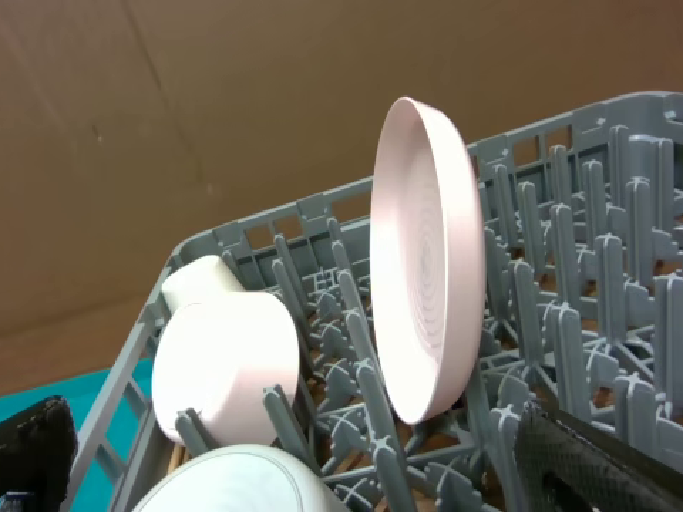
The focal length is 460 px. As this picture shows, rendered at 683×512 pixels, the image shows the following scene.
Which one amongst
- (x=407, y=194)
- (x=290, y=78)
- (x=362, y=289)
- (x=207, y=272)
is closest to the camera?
(x=407, y=194)

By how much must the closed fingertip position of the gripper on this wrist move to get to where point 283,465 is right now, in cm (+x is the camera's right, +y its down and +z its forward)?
(-1.6, 5.9, 11.0)

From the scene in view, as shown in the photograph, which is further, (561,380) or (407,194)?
(407,194)

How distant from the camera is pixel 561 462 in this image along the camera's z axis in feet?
0.275

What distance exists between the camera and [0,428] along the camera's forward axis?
0.071 m

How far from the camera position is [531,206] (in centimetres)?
41.1

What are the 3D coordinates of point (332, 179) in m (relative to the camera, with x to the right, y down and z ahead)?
(-0.014, -0.098, 0.598)

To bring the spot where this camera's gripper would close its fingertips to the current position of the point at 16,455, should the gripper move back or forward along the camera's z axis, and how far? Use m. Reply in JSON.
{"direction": "back", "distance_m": 0.024}

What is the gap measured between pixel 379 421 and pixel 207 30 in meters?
0.460

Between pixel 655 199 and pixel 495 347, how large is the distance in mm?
215

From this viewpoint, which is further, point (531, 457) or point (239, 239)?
point (239, 239)

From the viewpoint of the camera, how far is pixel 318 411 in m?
0.341

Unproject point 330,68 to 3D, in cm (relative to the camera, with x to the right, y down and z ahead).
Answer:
(-1.4, -21.8, 53.8)

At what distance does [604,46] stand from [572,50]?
3.5 centimetres

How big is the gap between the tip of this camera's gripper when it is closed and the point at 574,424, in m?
0.051

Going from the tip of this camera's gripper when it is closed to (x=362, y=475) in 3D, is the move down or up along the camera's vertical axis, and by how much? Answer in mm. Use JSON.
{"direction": "down", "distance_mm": 96}

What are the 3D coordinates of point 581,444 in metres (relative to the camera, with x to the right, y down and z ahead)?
(0.038, 0.031, 0.079)

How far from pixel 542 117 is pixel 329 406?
0.446 metres

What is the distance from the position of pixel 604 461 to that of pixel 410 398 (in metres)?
0.221

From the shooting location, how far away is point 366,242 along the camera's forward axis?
0.486 m

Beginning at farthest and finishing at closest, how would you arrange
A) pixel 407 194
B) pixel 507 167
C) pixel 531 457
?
pixel 507 167, pixel 407 194, pixel 531 457

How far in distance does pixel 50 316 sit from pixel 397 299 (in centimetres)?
57.2

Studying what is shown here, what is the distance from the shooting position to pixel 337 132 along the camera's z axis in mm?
572

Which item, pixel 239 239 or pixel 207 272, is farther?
pixel 239 239

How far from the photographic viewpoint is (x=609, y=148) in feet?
1.581

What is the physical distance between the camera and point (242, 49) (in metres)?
0.520

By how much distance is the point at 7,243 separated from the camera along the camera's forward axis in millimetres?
602
